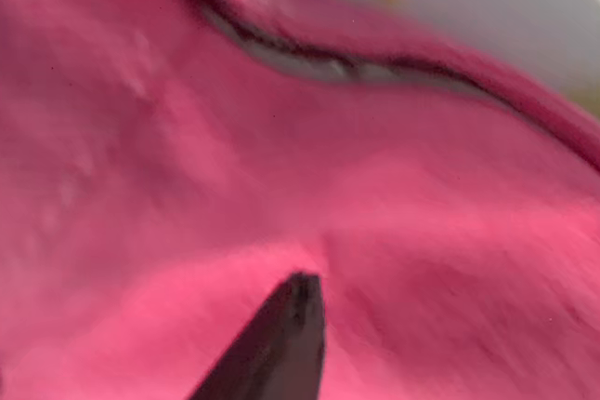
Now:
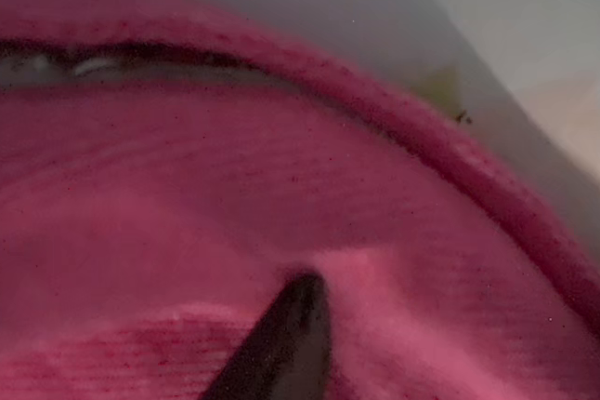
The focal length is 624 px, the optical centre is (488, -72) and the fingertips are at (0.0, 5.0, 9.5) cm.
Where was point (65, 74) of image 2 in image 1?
[352, 75]
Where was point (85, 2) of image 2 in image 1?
[372, 27]
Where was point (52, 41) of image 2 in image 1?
[356, 52]
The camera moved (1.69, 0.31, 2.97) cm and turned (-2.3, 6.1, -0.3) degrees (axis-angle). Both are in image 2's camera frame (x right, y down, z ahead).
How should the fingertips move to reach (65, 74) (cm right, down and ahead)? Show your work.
Match in image 1: (352, 75)
Lens distortion: small
Corrected for the turn = (352, 75) rotated by (2.3, -6.1, 0.3) degrees = (281, 52)
Disparity in x = 281 − 65 = 216 px
Pixels from centre = 281 − 488 = -207 px
Depth = (focal length × move right − pixels from centre × move ahead) ÷ disparity = (624 × 1.69 − (-207) × 2.97) ÷ 216 = (1054.56 − (-614.79)) ÷ 216 = 1669.35 ÷ 216 = 7.7 cm
Right of the camera = (x − centre x) × depth ÷ focal length = (65 − 488) × 7.7 ÷ 624 = -5.2 cm
Down from the camera = (y − centre y) × depth ÷ focal length = (74 − (-72)) × 7.7 ÷ 624 = 1.8 cm
Offset = (right, down, depth) − fingertips = (-5.2, 1.8, 7.7) − (0.0, 5.0, 9.5) = (-5.2, -3.2, -1.8) cm
Between the fingers? no
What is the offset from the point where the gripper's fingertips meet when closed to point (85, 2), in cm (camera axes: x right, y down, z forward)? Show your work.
Match in image 1: (372, 27)
Lens distortion: small
Corrected for the turn = (372, 27) rotated by (2.3, -6.1, 0.3) degrees = (302, 3)
Disparity in x = 302 − 85 = 217 px
Pixels from centre = 302 − 488 = -186 px
Depth = (focal length × move right − pixels from centre × move ahead) ÷ disparity = (624 × 1.69 − (-186) × 2.97) ÷ 217 = (1054.56 − (-552.42)) ÷ 217 = 1606.98 ÷ 217 = 7.4 cm
Right of the camera = (x − centre x) × depth ÷ focal length = (85 − 488) × 7.4 ÷ 624 = -4.8 cm
Down from the camera = (y − centre y) × depth ÷ focal length = (2 − (-72)) × 7.4 ÷ 624 = 0.9 cm
Offset = (right, down, depth) − fingertips = (-4.8, 0.9, 7.4) − (0.0, 5.0, 9.5) = (-4.8, -4.1, -2.1) cm
Between the fingers? no
